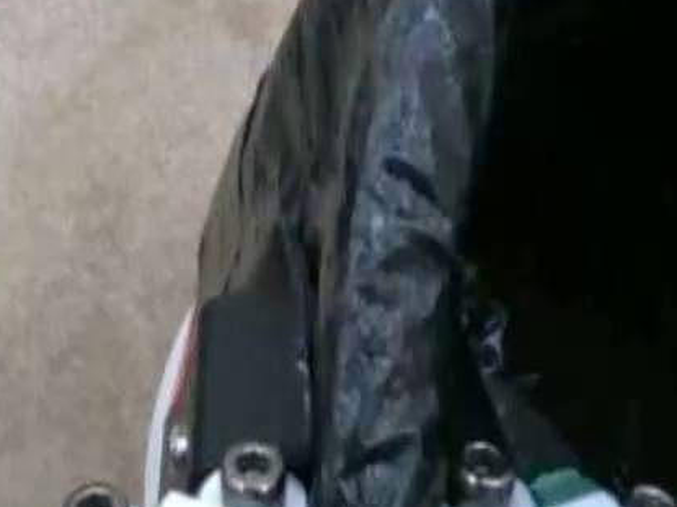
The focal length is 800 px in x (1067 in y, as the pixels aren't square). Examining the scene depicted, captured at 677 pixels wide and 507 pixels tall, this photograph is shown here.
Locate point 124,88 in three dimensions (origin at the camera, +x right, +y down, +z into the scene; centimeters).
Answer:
(-15.3, -8.8, 55.8)

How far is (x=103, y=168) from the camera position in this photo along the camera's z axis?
0.519m

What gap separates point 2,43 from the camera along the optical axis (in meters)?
0.555

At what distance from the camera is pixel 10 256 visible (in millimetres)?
472

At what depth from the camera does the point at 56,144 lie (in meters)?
0.521

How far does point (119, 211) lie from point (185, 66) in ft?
0.379

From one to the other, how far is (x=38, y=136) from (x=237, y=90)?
144 millimetres

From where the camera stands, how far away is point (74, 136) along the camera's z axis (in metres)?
0.527

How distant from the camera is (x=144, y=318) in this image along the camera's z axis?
0.472m

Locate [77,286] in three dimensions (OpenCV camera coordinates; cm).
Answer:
(-16.0, 1.5, 47.2)

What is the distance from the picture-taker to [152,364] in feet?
1.506

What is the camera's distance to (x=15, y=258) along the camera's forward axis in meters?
0.472
